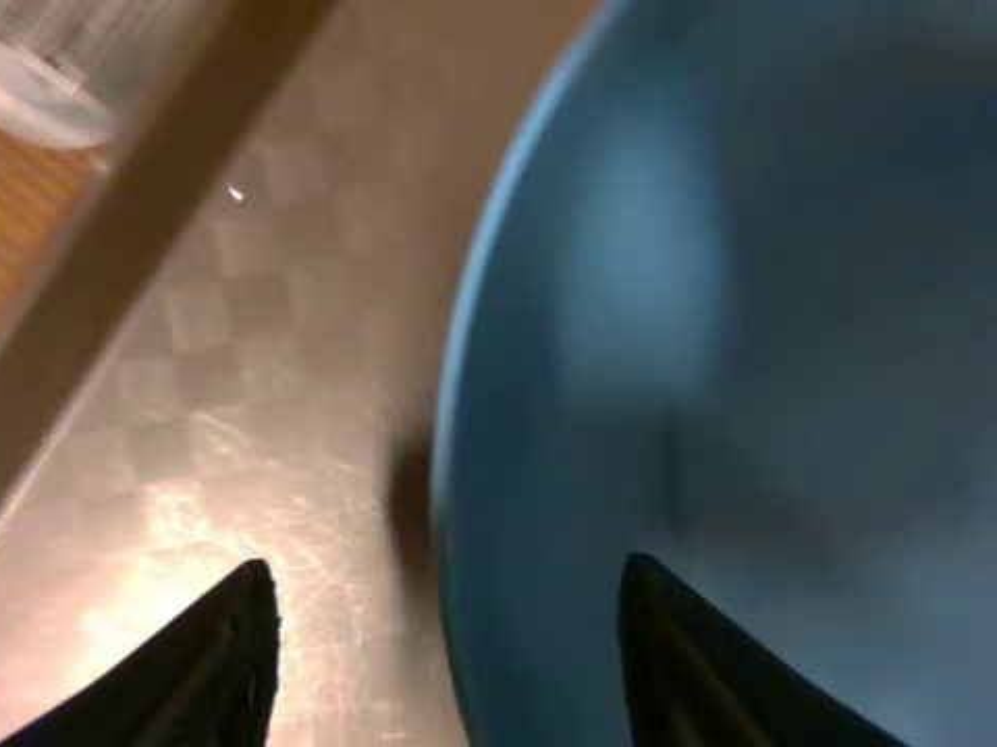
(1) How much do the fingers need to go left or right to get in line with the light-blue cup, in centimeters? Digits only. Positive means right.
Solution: 6.5
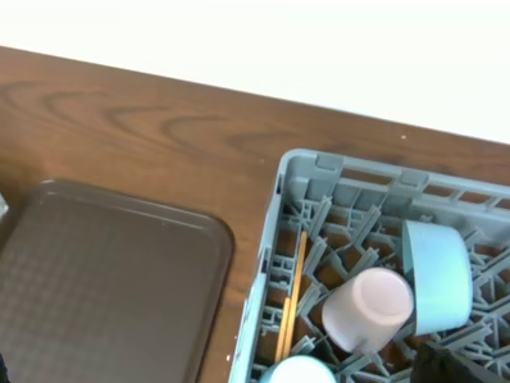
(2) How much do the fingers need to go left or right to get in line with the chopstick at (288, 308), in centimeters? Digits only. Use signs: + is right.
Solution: 9.9
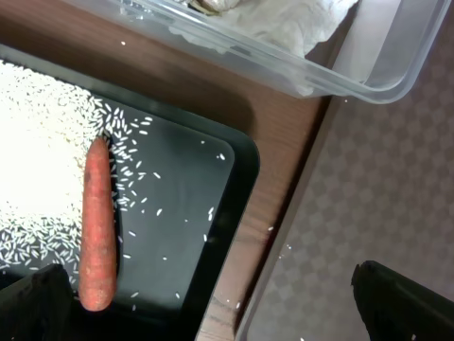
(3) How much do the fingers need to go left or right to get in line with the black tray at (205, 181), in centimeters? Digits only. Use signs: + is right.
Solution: -0.3
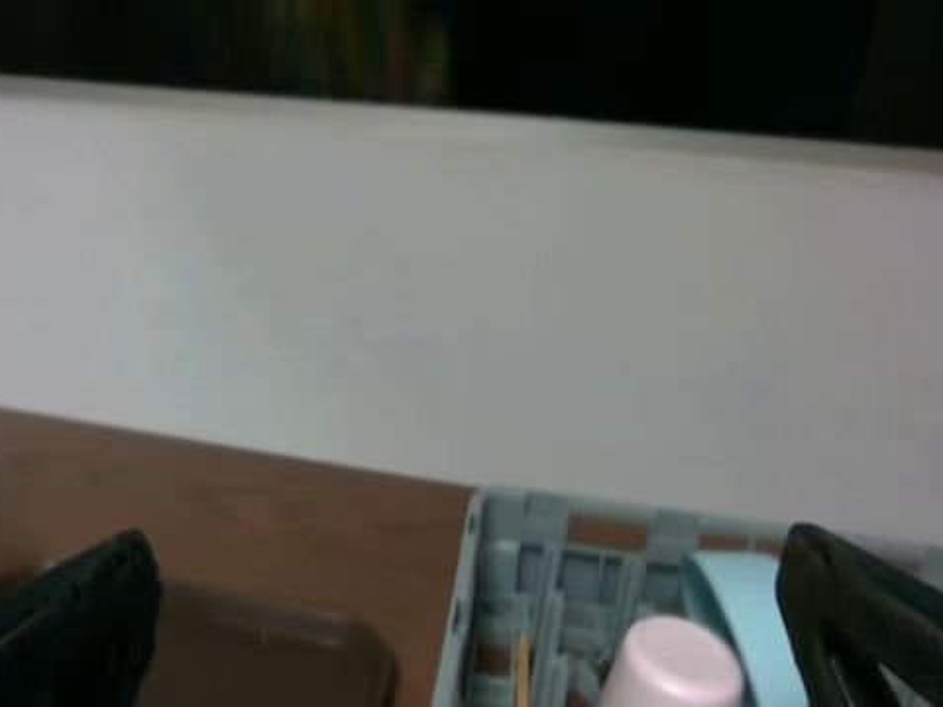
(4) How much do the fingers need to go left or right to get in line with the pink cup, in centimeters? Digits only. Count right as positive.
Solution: 10.8
